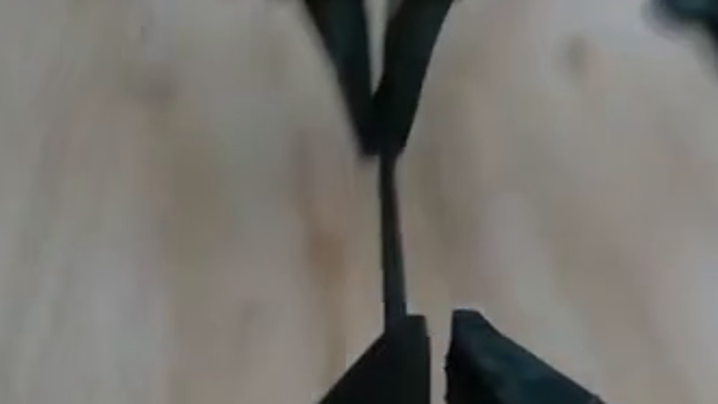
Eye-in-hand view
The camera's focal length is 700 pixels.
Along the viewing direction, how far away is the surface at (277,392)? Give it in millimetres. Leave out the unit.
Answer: 210
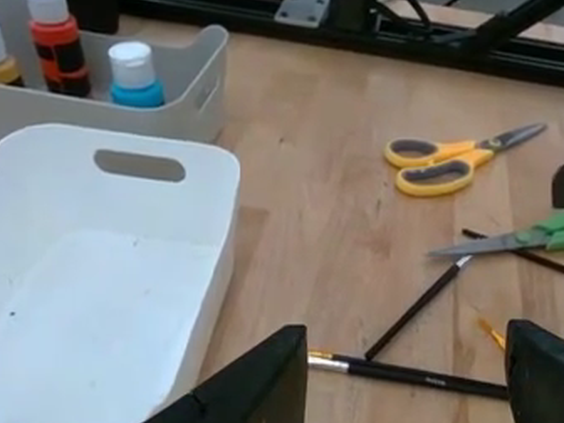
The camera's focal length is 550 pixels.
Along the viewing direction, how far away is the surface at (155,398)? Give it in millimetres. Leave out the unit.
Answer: 296
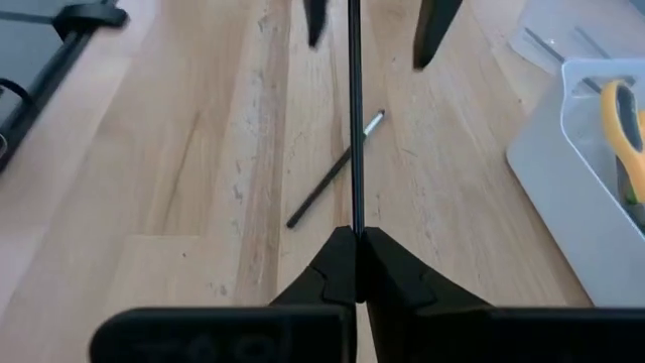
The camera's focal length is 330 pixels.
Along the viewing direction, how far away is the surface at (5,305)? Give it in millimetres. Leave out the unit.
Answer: 168
